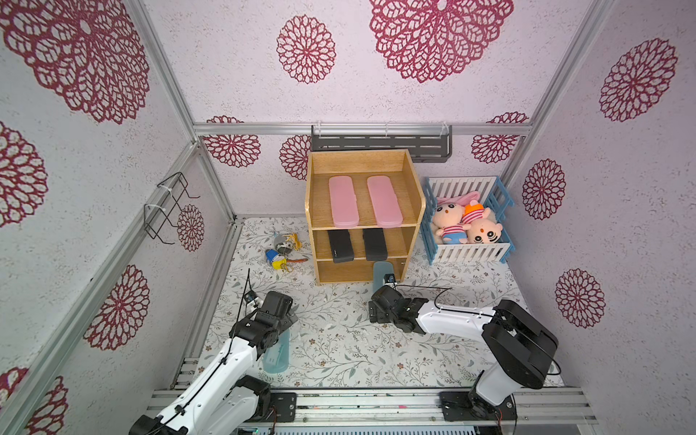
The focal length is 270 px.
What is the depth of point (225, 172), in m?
1.10
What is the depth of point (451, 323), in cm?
56.2
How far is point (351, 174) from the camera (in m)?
0.91
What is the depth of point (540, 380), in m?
0.45
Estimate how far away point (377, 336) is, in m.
0.89
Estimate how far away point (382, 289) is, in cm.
72.3
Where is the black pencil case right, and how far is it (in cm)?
(376, 236), 92.5 cm
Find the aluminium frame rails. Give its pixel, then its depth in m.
(535, 406), 0.771 m
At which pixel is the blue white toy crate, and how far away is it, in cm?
(495, 196), 115.4 cm
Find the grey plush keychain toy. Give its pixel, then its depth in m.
(283, 247), 1.052 m
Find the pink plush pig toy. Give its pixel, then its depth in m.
(447, 214), 1.030 m
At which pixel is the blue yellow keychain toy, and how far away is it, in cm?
(278, 262), 103.4 cm
